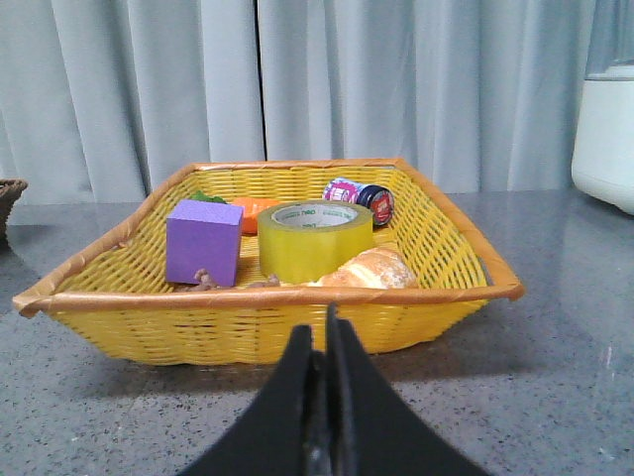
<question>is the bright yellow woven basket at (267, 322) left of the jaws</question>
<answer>Yes.</answer>
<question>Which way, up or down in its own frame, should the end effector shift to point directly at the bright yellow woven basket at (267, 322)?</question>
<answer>Down.</answer>
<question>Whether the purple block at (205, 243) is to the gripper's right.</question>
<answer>No.</answer>
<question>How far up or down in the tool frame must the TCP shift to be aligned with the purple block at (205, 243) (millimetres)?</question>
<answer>Down by 89 mm.</answer>
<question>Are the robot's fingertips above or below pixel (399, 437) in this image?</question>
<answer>Above.</answer>
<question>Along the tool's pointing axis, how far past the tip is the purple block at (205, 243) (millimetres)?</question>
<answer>287 mm.</answer>
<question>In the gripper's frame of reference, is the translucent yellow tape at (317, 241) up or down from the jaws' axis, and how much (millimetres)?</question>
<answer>Down by 86 mm.</answer>
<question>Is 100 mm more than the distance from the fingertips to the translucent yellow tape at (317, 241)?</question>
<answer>No.</answer>
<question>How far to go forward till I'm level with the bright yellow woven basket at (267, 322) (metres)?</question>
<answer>0.145 m.</answer>
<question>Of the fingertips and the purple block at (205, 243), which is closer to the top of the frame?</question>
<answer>The purple block at (205, 243).</answer>
